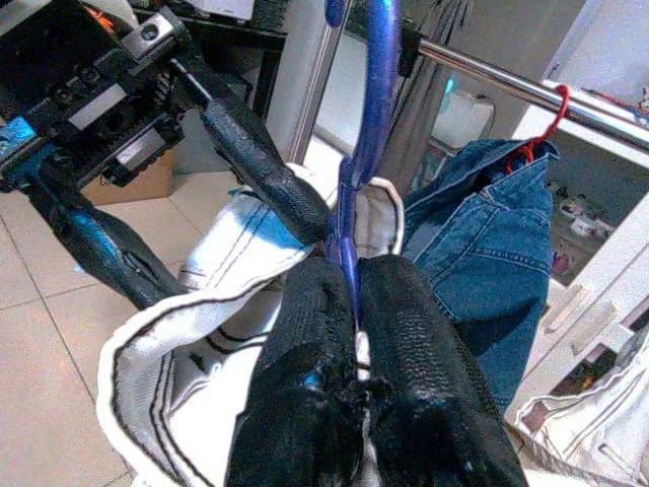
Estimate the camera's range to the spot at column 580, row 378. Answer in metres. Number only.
0.903

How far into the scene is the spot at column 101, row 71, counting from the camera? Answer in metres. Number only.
0.135

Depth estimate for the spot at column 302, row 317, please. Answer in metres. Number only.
0.069

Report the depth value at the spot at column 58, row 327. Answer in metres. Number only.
1.005

